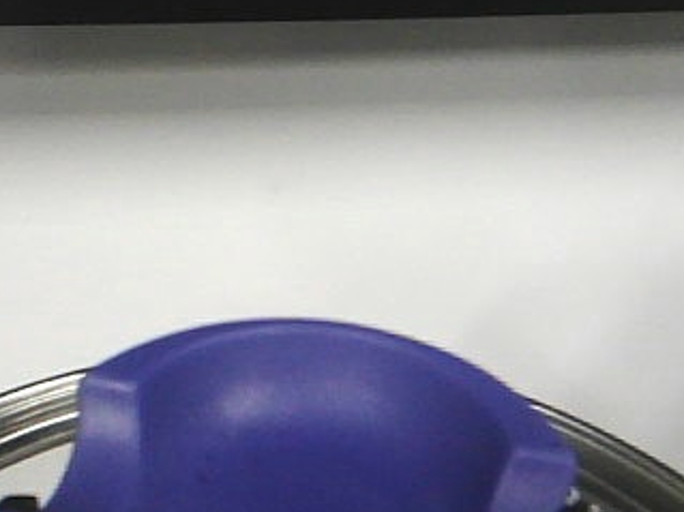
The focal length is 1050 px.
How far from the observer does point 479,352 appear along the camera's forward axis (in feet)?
1.475

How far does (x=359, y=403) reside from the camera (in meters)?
0.128

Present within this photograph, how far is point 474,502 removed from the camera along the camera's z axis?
0.381 ft

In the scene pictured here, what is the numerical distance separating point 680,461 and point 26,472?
382 millimetres

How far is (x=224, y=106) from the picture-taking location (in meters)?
0.394

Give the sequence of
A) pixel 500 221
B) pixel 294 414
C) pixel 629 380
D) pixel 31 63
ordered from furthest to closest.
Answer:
pixel 629 380, pixel 500 221, pixel 31 63, pixel 294 414

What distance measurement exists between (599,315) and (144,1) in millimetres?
242

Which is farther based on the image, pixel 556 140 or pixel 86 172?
pixel 556 140

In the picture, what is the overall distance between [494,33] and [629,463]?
250 millimetres

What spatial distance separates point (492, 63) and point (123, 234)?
156mm

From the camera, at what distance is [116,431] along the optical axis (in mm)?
115

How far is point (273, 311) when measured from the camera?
1.401 feet

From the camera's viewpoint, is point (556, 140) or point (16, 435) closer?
point (16, 435)

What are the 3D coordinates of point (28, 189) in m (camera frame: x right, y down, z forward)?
(-0.117, -0.025, 0.390)

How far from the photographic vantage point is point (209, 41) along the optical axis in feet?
1.263

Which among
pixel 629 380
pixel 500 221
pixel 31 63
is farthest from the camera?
pixel 629 380

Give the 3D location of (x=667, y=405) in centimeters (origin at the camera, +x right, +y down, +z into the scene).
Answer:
(14.4, 6.7, 47.6)

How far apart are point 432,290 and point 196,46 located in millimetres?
138

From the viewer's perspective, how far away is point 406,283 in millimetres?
433

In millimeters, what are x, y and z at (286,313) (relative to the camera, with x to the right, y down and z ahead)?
(-23, 24, 428)

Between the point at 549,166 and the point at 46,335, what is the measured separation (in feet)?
0.692

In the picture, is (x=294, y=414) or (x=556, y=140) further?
(x=556, y=140)

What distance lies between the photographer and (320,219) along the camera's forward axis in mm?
417
